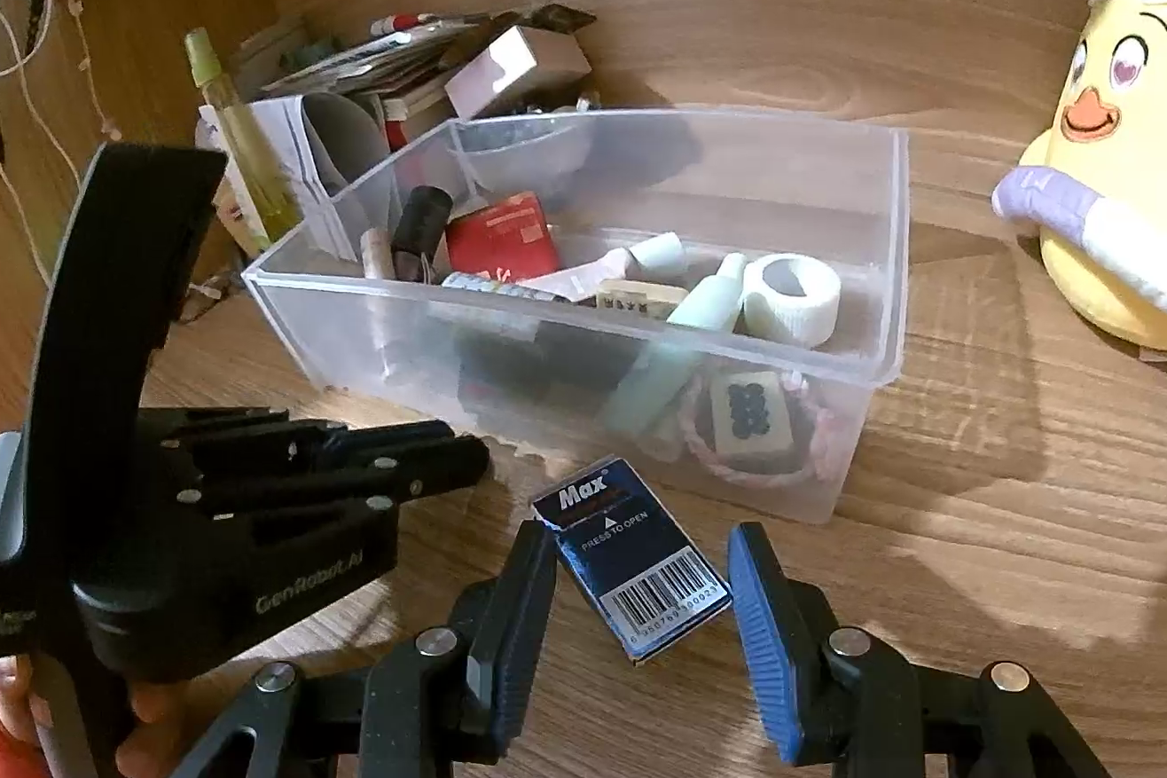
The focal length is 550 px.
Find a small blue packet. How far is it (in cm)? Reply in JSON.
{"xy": [648, 581], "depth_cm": 11.8}
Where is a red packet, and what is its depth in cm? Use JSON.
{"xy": [505, 240], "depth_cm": 27.1}
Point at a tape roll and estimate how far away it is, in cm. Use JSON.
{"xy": [787, 304], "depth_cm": 20.0}
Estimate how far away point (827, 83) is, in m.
0.288
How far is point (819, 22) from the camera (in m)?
0.260
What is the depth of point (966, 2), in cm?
20.7
